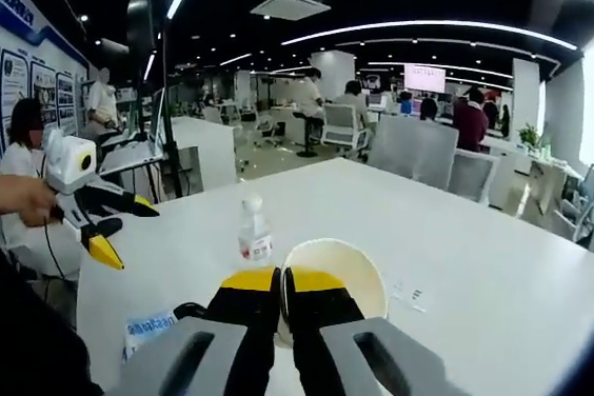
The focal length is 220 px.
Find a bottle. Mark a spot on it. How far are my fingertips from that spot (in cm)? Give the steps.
Where the fingertips would meet: at (294, 259), depth ≈ 12.8 cm
Bottle: at (255, 236), depth ≈ 36.3 cm
Forward = object depth - fingertip depth = 36.3 - 12.8 = 23.5 cm
Right of the fingertips ≈ -4.6 cm
Down from the fingertips ≈ 6.0 cm
Distance = √(forward² + right² + down²) = √(23.5² + (-4.6)² + 6.0²) = 24.7 cm
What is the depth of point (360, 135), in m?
2.499
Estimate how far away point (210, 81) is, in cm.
512.3
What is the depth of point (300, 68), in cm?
514.1
